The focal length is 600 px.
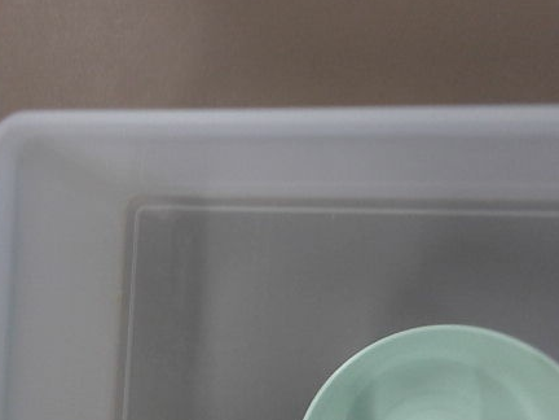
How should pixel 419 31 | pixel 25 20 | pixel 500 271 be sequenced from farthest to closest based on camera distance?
pixel 25 20
pixel 419 31
pixel 500 271

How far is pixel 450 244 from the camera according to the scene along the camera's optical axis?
0.277 meters

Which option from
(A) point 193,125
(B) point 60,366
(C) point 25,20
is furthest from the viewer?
(C) point 25,20

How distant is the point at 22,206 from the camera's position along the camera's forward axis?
8.53 inches

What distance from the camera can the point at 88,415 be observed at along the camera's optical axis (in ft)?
0.889

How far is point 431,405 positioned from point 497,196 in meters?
0.098

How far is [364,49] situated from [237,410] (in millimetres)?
183

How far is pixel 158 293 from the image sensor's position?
29.3 cm

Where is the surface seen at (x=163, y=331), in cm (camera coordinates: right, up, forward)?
(-5.7, -5.9, 29.0)

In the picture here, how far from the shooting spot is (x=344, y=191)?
0.283 meters

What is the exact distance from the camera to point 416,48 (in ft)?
0.963

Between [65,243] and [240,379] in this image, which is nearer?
[65,243]

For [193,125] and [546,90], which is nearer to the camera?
[193,125]

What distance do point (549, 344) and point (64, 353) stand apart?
21.0 cm

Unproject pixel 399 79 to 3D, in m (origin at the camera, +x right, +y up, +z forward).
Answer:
(0.056, 0.061, 0.292)

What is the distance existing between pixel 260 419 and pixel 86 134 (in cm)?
15.4

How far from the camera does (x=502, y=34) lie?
0.948ft

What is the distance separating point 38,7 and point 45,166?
0.141 m

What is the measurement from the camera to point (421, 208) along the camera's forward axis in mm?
281

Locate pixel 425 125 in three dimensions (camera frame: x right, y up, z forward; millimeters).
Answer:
(44, 26, 187)

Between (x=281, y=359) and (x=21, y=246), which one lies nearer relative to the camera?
(x=21, y=246)

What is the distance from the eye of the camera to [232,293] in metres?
0.288

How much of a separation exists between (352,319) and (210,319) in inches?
2.68
